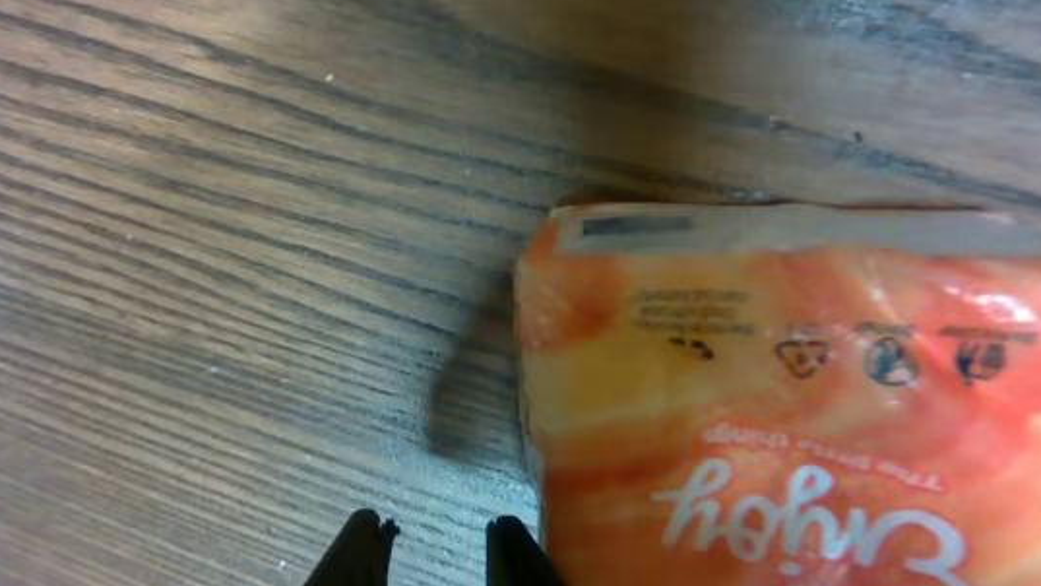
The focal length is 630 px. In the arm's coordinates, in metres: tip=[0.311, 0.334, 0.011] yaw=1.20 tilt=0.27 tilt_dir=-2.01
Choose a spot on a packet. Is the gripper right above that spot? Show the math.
Packet: pixel (801, 365)
Spot straight below the gripper: (477, 483)
Gap right in the image ≈ 0.038 m
Gap up in the image ≈ 0.040 m
Image right, in the arm's axes = (cos(yaw), sin(yaw)) = (cos(1.20), sin(1.20)) = (0.362, 0.932)
Image up, in the arm's axes = (-sin(yaw), cos(yaw)) = (-0.932, 0.362)
Move = gap right × image right + gap up × image up = 0.038 × (0.362, 0.932) + 0.040 × (-0.932, 0.362) = (-0.024, 0.050) m
Goal = tip + move = (0.311, 0.334) + (-0.024, 0.050) = (0.287, 0.384) m
Distance to move = √((-0.024)² + 0.050²) = 0.055 m
Lined up (within 0.02 m)? 0.055 ≥ 0.02, so no
